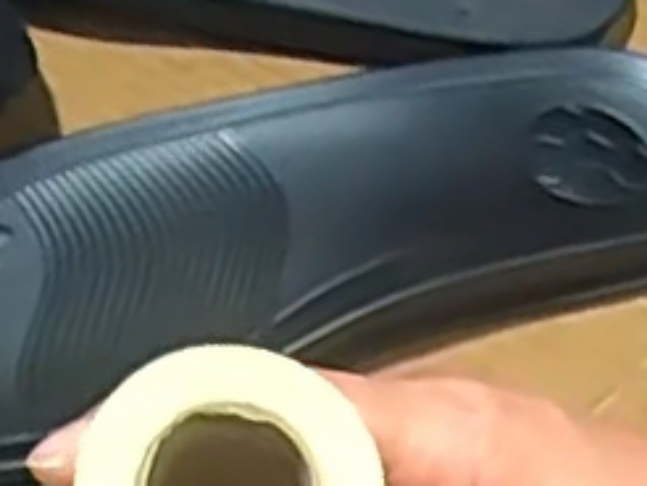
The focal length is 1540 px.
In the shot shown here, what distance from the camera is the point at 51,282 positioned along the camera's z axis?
38.8 cm

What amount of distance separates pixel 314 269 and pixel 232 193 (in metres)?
0.032

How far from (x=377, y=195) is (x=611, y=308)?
0.067 meters

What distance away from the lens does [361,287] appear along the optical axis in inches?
15.29

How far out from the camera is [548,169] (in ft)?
1.372

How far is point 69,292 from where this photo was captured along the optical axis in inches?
15.19

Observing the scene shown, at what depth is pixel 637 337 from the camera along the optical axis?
40.6cm

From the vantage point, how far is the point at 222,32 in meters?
0.450

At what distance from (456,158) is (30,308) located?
119mm

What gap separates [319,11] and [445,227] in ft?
0.265

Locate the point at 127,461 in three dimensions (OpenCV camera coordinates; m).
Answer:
(-0.030, 0.034, 0.236)

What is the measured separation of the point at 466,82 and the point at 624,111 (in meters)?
0.043

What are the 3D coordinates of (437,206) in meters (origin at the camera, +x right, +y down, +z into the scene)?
(0.029, -0.009, 0.403)

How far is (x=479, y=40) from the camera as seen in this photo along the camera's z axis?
43.8 cm

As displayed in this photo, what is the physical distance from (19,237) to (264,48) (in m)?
0.099

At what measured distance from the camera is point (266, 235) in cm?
39.9

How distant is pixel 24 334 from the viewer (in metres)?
0.378

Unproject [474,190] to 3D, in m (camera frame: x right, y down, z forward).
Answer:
(0.039, -0.014, 0.410)
